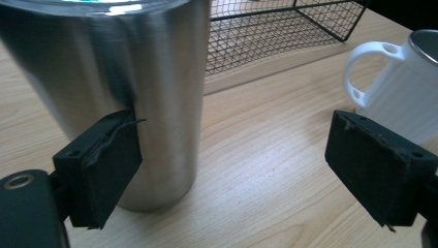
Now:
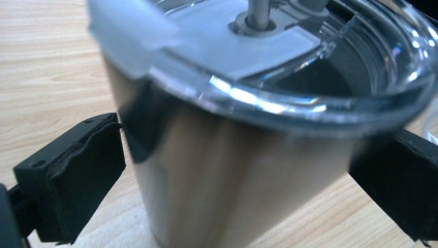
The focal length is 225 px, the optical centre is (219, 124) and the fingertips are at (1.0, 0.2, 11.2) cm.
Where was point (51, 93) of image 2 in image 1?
[10, 89]
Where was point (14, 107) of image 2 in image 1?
out of view
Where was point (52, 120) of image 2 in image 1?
[10, 111]
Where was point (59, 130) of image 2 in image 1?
[18, 119]
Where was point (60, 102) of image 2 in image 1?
[20, 95]
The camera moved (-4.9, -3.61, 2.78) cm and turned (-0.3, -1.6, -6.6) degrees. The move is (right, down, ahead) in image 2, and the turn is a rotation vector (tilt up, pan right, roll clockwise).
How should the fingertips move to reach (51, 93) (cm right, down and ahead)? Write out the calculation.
In image 1: (10, 89)
Lens distortion: small
Without the rotation = (10, 89) rotated by (0.3, 1.6, 6.6) degrees = (26, 66)
Disparity in y = 66 − 93 = -27 px
Pixels from centre = 66 − 124 = -58 px
Depth = (focal length × move down − pixels from centre × move ahead) / disparity = (225 × (-3.61) − (-58) × 2.78) / (-27) = (-812.25 − (-161.24)) / (-27) = -651.01 / (-27) = 24.1 cm
Right of the camera ≈ -18.2 cm
Down from the camera ≈ -3.3 cm
Offset = (right, down, depth) − fingertips = (-18.2, -3.3, 24.1) − (1.0, 0.2, 11.2) = (-19.2, -3.5, 12.9) cm
Between the fingers? no
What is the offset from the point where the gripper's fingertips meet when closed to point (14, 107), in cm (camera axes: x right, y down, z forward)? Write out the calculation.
In image 1: out of view, so can't triangulate
Depth ≈ 21.4 cm
Right of the camera = (x − centre x) × depth / focal length = (14 − 219) × 21.4 / 225 = -19.5 cm
Down from the camera = (y − centre y) × depth / focal length = (107 − 124) × 21.4 / 225 = -1.6 cm
Offset = (right, down, depth) − fingertips = (-19.5, -1.6, 21.4) − (1.0, 0.2, 11.2) = (-20.5, -1.8, 10.2) cm
Between the fingers? no
